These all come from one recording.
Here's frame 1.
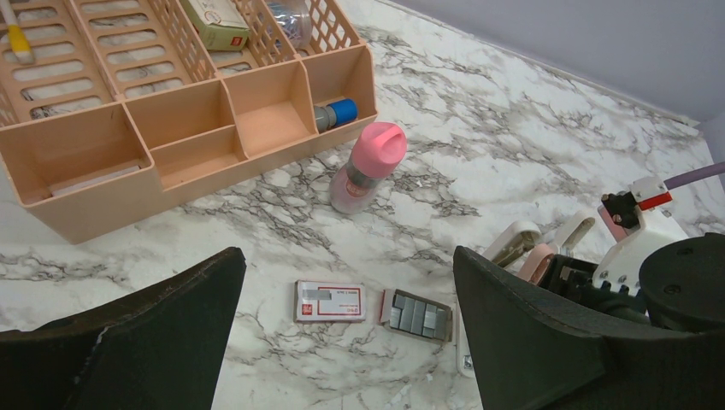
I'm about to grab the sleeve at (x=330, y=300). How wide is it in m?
0.035
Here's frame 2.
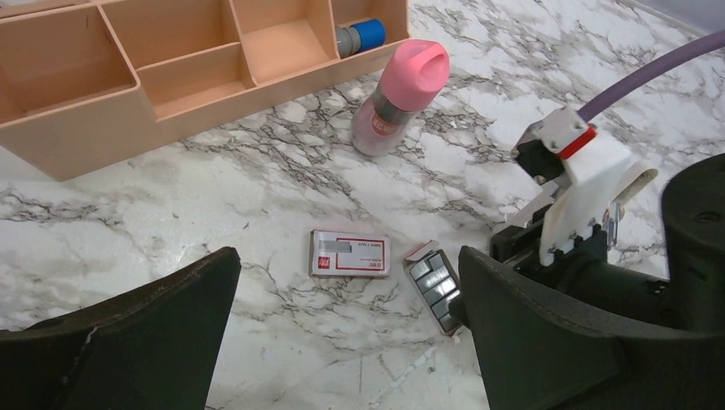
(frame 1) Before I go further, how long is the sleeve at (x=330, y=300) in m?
0.069
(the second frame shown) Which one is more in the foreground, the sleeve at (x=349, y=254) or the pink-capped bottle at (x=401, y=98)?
pink-capped bottle
